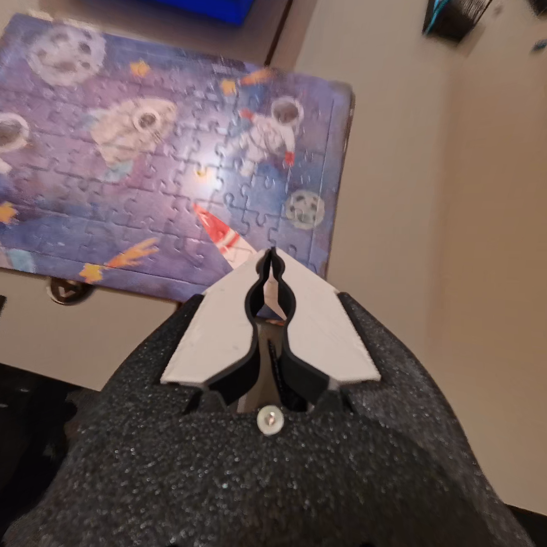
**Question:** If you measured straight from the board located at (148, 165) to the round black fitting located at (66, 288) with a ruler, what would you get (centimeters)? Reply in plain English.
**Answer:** The estimated distance from the round black fitting located at (66, 288) to the board located at (148, 165) is 10.9cm.

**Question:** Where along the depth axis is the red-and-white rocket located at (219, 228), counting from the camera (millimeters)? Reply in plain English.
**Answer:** Along the camera's viewing axis, the red-and-white rocket located at (219, 228) is 177mm out.

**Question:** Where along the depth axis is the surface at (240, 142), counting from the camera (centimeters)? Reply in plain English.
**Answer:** The surface at (240, 142) appears at a camera distance of 19.2cm.

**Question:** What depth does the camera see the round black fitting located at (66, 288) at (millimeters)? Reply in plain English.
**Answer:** The distance between the lens and the round black fitting located at (66, 288) is 163mm.

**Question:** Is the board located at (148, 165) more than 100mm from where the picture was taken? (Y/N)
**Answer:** Y

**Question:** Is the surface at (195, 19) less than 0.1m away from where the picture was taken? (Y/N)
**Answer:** N

